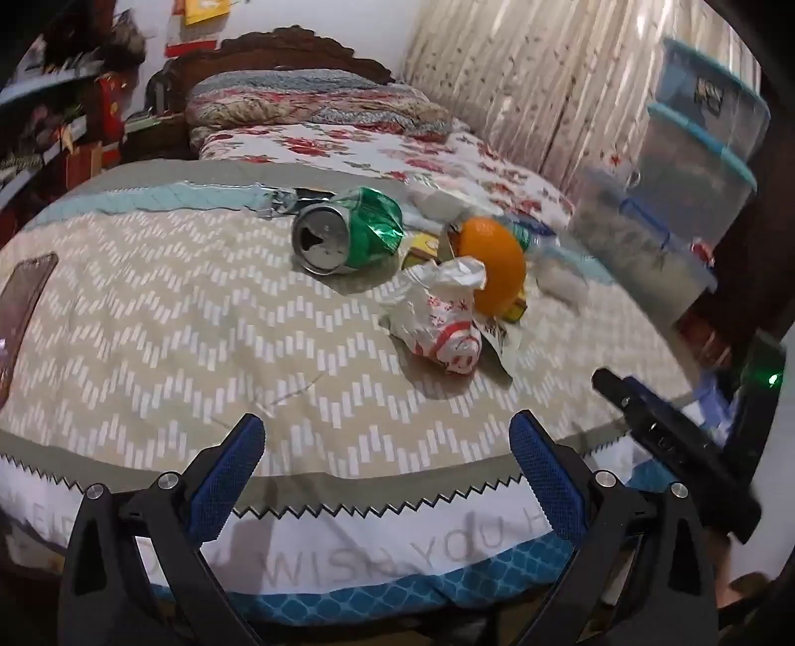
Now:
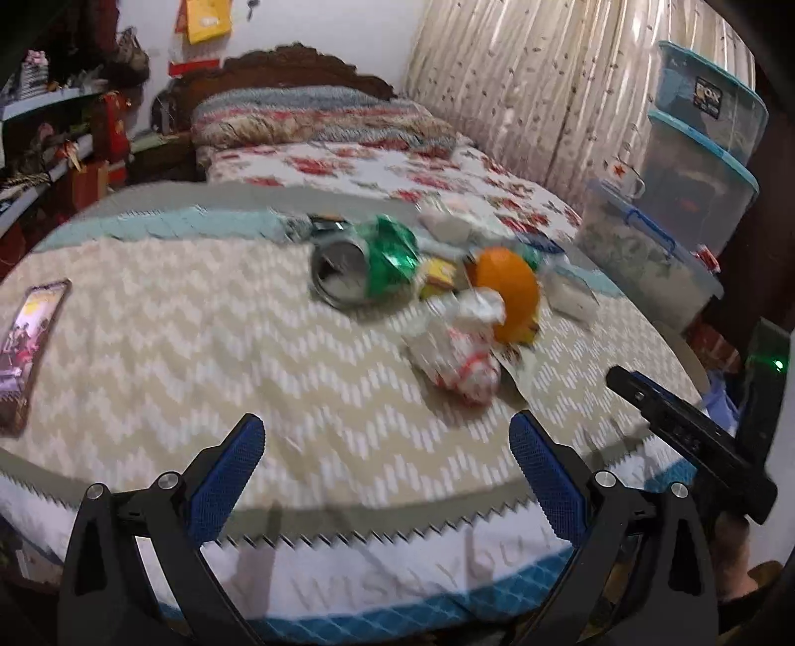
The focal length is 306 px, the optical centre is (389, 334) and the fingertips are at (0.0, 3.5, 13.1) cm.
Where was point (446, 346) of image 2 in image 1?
[425, 314]
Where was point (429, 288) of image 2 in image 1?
[412, 259]
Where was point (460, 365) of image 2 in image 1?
[439, 333]
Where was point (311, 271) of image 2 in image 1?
[293, 240]
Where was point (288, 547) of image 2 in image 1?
[254, 517]
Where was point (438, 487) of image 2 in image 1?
[414, 460]
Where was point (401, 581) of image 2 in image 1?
[372, 560]
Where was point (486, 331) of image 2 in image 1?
[467, 298]
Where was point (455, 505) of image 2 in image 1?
[432, 481]
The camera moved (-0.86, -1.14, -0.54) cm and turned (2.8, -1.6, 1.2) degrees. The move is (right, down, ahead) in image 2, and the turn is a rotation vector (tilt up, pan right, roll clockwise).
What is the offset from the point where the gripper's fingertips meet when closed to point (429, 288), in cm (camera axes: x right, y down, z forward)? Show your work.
Match in image 1: (412, 259)
Lens distortion: too large to triangulate
Depth by eye ≈ 28.2 cm
Right of the camera = (x - centre x) · depth / focal length = (429 - 389) · 28.2 / 306 = 3.7 cm
Down from the camera = (y - centre y) · depth / focal length = (288 - 334) · 28.2 / 306 = -4.2 cm
From the fingertips = (right, down, depth) - fingertips = (3.7, -4.2, 28.2) - (0.0, 3.5, 13.1) = (3.7, -7.7, 15.1) cm
If I closed now, would that point be between the fingertips? no
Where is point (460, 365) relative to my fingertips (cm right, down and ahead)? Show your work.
Match in image 1: (439, 333)
Lens distortion: small
Corrected for the turn = (439, 333) rotated by (-2.8, 1.6, -1.2) degrees = (448, 347)
Disparity in y = 347 - 365 = -18 px
Pixels from centre = 347 - 334 = 13 px
Depth = (focal length · move down - pixels from centre · move ahead) / disparity = (306 · (-1.14) - 13 · (-0.54)) / (-18) = (-348.84 - (-7.02)) / (-18) = -341.82 / (-18) = 19.0 cm
Right of the camera = (x - centre x) · depth / focal length = (460 - 389) · 19.0 / 306 = 4.4 cm
Down from the camera = (y - centre y) · depth / focal length = (365 - 334) · 19.0 / 306 = 1.9 cm
From the fingertips = (right, down, depth) - fingertips = (4.4, 1.9, 19.0) - (0.0, 3.5, 13.1) = (4.4, -1.6, 5.9) cm
If I closed now, would that point be between the fingertips? no
